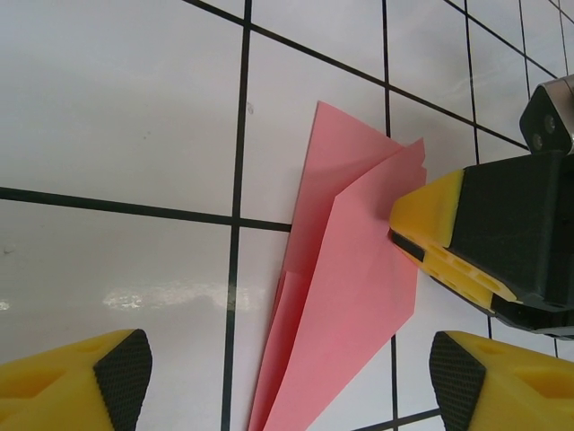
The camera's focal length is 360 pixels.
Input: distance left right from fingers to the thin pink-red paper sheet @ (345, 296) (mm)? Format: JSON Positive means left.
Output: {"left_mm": -30}
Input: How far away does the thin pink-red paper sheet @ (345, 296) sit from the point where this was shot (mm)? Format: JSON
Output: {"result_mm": 186}
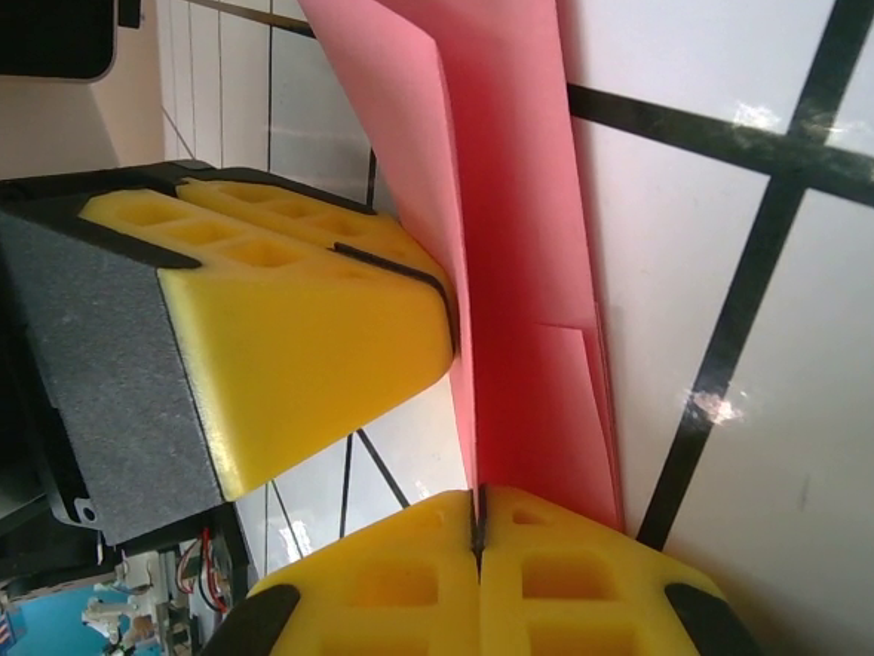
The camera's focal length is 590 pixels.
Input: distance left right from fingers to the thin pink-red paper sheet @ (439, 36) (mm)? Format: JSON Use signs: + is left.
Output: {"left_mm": 6}
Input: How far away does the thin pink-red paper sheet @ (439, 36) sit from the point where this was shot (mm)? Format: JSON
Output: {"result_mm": 91}
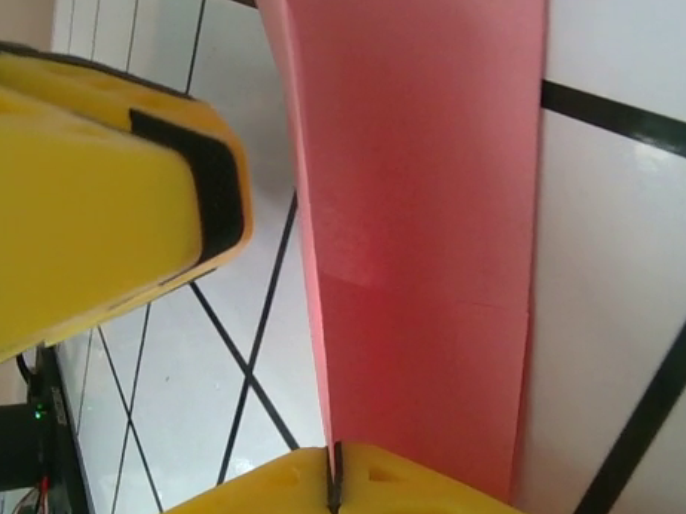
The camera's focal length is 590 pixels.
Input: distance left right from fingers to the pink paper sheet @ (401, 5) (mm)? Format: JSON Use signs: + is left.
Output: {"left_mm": -13}
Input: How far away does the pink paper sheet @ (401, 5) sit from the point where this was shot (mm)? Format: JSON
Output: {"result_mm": 115}
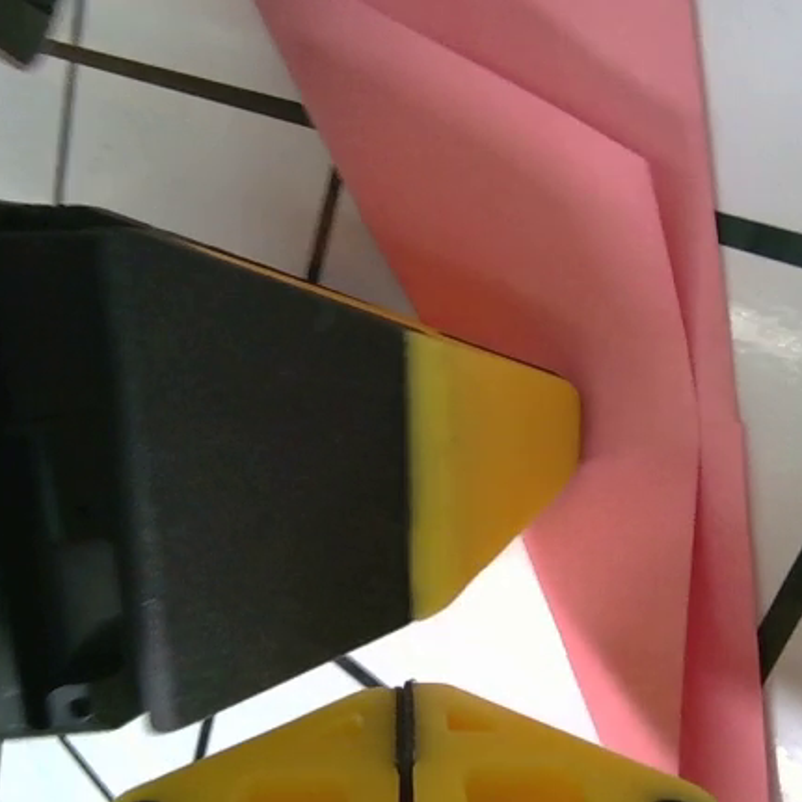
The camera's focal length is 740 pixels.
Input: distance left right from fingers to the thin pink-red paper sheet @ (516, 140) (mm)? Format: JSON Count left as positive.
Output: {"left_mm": -18}
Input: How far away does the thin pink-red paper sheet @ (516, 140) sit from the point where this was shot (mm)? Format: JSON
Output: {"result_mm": 116}
